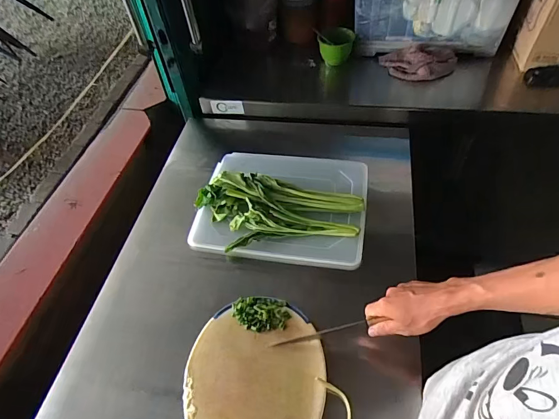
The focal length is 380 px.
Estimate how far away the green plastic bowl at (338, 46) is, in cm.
108.1
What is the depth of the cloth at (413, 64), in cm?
102.4
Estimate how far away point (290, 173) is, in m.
0.785
